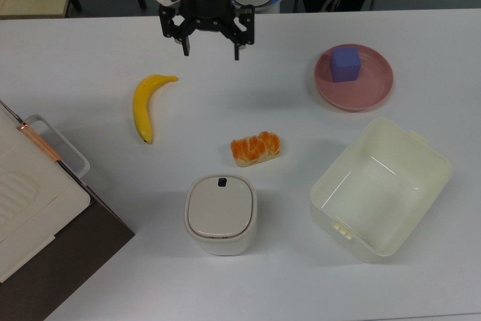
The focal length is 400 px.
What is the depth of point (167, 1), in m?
0.484
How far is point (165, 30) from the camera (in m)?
0.620
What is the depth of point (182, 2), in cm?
55.2
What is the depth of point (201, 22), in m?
0.591
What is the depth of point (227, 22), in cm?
60.1
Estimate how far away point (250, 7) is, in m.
0.597
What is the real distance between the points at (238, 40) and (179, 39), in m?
0.095
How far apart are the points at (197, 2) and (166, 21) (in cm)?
9.0
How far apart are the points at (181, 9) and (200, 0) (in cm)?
6.3
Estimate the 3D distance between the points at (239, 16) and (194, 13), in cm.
7.4
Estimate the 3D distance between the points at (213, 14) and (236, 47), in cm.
9.7
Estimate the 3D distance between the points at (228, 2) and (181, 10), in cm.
7.4
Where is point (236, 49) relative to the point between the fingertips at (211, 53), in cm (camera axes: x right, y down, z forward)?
4.6, 0.0, -2.8
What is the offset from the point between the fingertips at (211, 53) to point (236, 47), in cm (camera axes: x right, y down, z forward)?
4.6, -0.2, -3.3
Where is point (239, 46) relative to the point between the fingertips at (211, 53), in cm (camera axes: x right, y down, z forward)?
5.1, -0.5, -2.9
